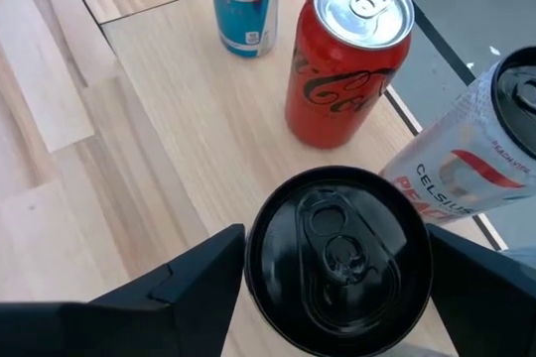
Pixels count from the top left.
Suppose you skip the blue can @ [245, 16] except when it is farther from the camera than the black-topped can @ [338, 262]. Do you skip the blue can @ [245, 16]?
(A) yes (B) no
(B) no
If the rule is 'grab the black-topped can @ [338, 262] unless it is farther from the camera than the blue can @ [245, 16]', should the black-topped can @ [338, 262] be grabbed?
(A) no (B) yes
(B) yes
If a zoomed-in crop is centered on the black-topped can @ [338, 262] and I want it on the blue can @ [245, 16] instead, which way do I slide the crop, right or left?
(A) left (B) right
(A) left
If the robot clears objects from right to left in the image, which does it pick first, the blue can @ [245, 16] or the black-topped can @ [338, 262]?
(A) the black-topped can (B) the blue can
(A) the black-topped can
